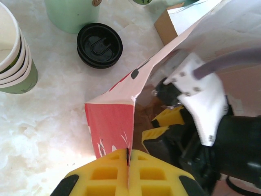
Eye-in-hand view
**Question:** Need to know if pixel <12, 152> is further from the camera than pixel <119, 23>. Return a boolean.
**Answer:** false

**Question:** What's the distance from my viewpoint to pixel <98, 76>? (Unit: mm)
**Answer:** 338 millimeters

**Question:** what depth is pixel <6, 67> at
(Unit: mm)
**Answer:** 162 millimeters

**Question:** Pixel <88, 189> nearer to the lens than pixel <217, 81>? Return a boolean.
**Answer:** true

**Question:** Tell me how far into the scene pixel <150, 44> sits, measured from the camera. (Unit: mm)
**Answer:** 389 millimeters

